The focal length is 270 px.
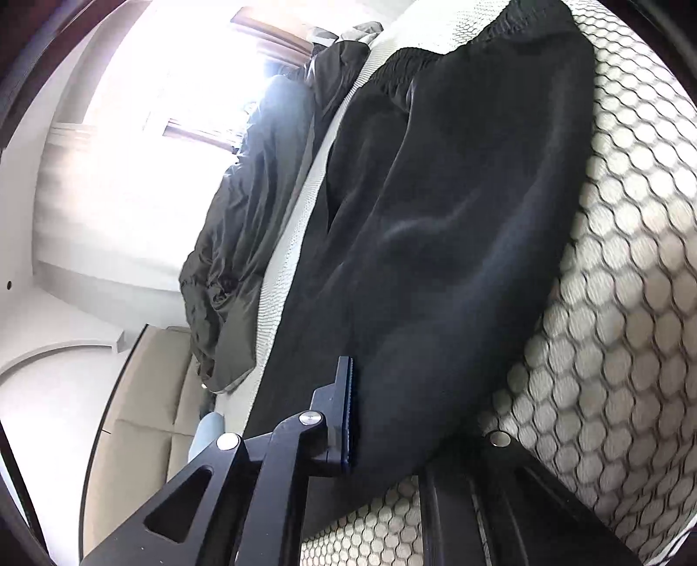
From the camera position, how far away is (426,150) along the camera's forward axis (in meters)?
0.119

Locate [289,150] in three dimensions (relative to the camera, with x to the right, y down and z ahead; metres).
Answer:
(-0.263, -0.575, 0.931)

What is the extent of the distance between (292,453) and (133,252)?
9.132ft

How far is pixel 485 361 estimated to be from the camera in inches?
3.05

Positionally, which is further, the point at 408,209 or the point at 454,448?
the point at 408,209

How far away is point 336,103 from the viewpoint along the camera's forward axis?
906 mm

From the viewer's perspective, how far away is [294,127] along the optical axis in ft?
2.984

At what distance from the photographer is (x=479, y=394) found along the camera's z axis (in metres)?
0.077

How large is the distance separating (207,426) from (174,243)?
1768 mm

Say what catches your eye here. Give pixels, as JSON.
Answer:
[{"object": "bright window", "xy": [174, 87]}]

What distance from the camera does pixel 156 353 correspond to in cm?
186.4

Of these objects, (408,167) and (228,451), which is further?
(408,167)

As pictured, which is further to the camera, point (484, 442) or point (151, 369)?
point (151, 369)

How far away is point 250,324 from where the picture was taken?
84.7 centimetres

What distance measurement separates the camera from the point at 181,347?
205.8 centimetres

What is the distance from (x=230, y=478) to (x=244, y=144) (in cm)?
129.6

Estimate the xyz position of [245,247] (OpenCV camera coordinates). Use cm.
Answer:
(-43.9, -19.4, 99.6)

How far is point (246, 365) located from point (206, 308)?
458 mm
